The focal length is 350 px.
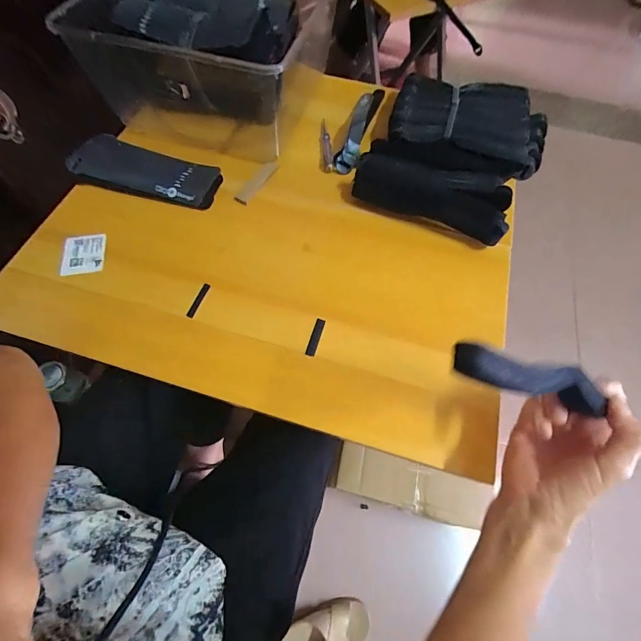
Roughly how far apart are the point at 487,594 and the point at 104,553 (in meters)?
0.29

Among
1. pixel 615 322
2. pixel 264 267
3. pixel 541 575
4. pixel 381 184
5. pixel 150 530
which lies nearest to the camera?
pixel 541 575

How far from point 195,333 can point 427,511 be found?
50.1 cm

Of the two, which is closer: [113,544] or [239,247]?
[113,544]

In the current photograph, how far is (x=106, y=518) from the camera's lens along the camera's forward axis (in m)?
0.29

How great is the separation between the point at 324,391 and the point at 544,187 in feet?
3.20

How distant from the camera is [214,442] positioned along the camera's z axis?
57.0cm

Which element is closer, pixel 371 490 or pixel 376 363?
pixel 376 363

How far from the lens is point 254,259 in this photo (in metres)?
0.43

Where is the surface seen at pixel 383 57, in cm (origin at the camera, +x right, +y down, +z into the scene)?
(32.6, -135.2, 178.8)

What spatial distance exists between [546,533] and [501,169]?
43.0 cm

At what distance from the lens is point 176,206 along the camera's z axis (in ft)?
1.55

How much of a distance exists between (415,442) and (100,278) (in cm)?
40.4

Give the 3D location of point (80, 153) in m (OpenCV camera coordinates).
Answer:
(-0.334, -0.233, 0.485)

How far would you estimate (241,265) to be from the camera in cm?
43.1

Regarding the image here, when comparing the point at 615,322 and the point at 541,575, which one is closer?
the point at 541,575

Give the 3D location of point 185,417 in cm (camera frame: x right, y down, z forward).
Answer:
(-21.2, 15.1, 54.5)

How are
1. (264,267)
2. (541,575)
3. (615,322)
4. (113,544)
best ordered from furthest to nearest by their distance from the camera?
(615,322) > (264,267) > (113,544) > (541,575)

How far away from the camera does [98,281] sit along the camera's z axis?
0.42 m

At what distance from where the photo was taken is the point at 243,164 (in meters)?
0.52

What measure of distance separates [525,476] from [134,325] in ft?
1.35

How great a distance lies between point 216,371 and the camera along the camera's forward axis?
1.230ft

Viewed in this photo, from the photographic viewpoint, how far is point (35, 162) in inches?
19.75
